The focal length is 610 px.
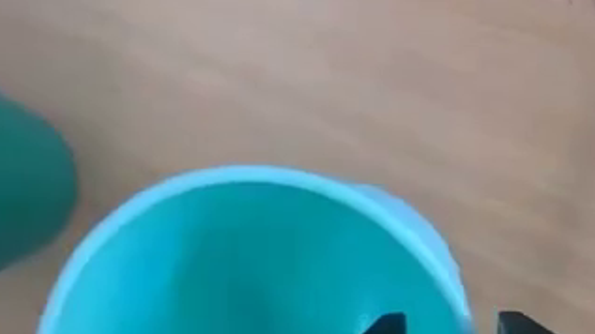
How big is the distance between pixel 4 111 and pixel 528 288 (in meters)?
0.171

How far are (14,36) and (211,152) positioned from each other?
0.084 m

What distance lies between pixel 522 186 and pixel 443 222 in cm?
3.0

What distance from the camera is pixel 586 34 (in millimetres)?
196

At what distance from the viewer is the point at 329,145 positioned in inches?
8.42

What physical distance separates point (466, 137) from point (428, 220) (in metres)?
0.031

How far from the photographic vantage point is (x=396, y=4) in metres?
0.211

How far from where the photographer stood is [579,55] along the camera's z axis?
19.7cm

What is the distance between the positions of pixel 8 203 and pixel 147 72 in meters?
0.065

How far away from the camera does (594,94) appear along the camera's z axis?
19.6 centimetres

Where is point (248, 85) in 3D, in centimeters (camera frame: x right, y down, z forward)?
(-1.5, -2.7, 21.7)

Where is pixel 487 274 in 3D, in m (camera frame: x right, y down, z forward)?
(0.066, 0.037, 0.203)

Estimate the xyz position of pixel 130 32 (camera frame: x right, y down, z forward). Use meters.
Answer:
(-0.055, -0.045, 0.225)

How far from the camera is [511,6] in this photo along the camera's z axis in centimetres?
20.2

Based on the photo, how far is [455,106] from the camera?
0.206 metres

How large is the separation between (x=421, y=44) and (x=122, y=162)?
4.29 inches

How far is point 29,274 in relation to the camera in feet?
0.740

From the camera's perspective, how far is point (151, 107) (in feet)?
0.717
